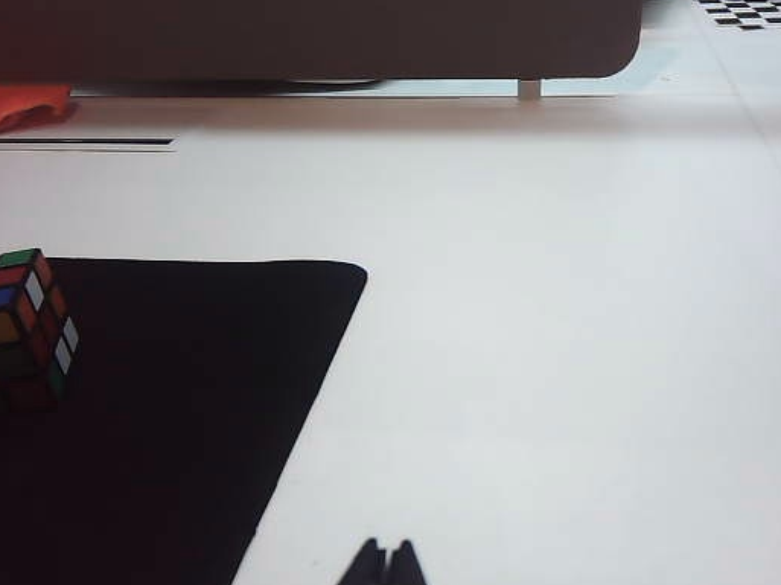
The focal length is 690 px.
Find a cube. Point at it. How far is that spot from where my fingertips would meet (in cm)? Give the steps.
Where the fingertips would meet: at (391, 570), depth ≈ 9.6 cm
Cube: at (19, 337), depth ≈ 30.7 cm
Ahead = object depth - fingertip depth = 30.7 - 9.6 = 21.1 cm
Right of the fingertips ≈ -18.4 cm
Down from the fingertips ≈ -2.1 cm
Distance = √(ahead² + right² + down²) = √(21.1² + (-18.4)² + (-2.1)²) = 28.1 cm
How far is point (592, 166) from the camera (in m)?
0.548
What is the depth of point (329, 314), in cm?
38.6
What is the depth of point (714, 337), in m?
0.358
